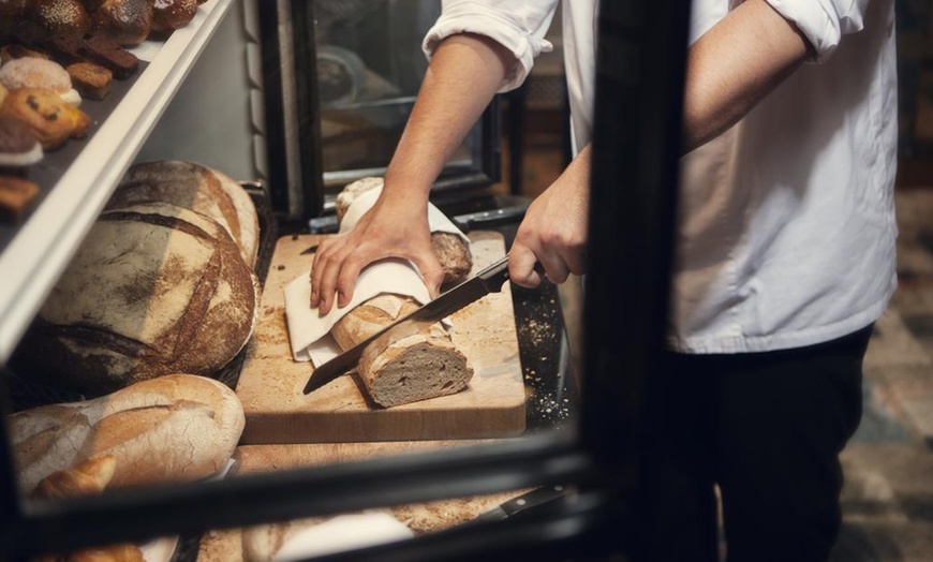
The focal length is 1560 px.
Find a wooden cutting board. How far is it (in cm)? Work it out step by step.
Pixel: (347, 395)
Edges: (240, 378), (519, 367)
Apparent size = √((519 − 240)² + (378 − 367)²) = 279 px
Real size ≈ 31.4 cm
Distance = focal length × real size / apparent size = 1560 × 31.4 / 279 = 175.6 cm
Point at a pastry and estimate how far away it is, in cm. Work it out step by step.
Pixel: (110, 56)
Edges: (84, 42), (135, 70)
Apparent size = √((135 − 84)² + (70 − 42)²) = 58 px
Real size ≈ 6.0 cm
Distance = focal length × real size / apparent size = 1560 × 6.0 / 58 = 161.4 cm
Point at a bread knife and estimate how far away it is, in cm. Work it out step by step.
Pixel: (414, 321)
Edges: (305, 385), (506, 267)
Apparent size = √((506 − 305)² + (385 − 267)²) = 233 px
Real size ≈ 26.2 cm
Distance = focal length × real size / apparent size = 1560 × 26.2 / 233 = 175.4 cm
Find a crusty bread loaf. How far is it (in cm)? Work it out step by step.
Pixel: (144, 304)
Edges: (13, 364), (240, 256)
Apparent size = √((240 − 13)² + (364 − 256)²) = 251 px
Real size ≈ 27.7 cm
Distance = focal length × real size / apparent size = 1560 × 27.7 / 251 = 172.2 cm
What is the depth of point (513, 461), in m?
1.039
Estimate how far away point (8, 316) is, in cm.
112.9
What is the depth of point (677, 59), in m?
1.014
